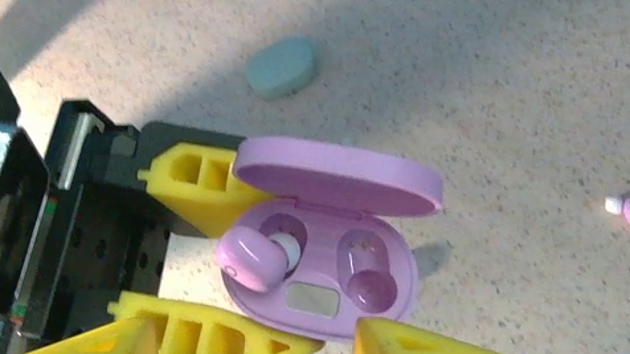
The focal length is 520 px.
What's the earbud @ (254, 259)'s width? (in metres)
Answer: 0.016 metres
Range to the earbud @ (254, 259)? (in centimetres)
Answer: 14.9 centimetres
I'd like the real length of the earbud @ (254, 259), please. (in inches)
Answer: 0.9 inches
